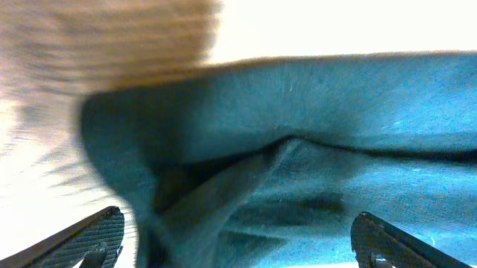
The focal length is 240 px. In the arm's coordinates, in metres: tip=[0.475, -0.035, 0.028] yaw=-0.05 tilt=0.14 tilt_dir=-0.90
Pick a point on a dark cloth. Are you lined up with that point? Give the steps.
Dark cloth: at (247, 155)
Spot straight below the gripper: (231, 167)
Gap right in the image ≈ 0.009 m
Gap up in the image ≈ 0.005 m
Image right, in the arm's axes = (cos(yaw), sin(yaw)) = (cos(-0.05), sin(-0.05)) = (0.999, -0.050)
Image up, in the arm's axes = (-sin(yaw), cos(yaw)) = (0.050, 0.999)
Move = gap right × image right + gap up × image up = 0.009 × (0.999, -0.050) + 0.005 × (0.050, 0.999) = (0.009, 0.005) m
Goal = tip + move = (0.475, -0.035) + (0.009, 0.005) = (0.484, -0.030) m
Length of the move = √(0.009² + 0.005²) = 0.010 m
Lined up (within 0.02 m)? 0.010 < 0.02, so yes
